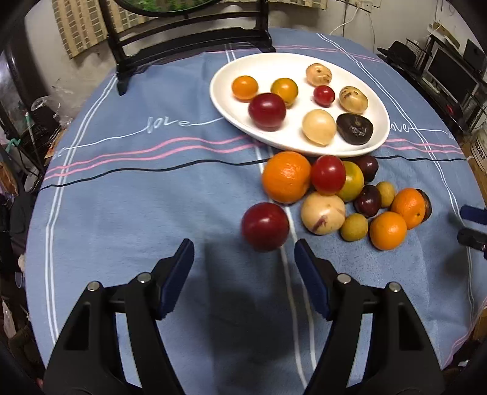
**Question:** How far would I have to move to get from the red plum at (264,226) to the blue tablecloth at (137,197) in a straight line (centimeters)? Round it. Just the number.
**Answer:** 13

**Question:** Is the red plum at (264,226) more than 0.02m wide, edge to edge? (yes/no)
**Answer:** yes

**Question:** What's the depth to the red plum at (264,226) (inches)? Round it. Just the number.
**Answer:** 5

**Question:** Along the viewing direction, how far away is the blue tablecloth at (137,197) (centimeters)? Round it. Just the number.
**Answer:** 17

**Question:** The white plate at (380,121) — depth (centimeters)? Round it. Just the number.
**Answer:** 19

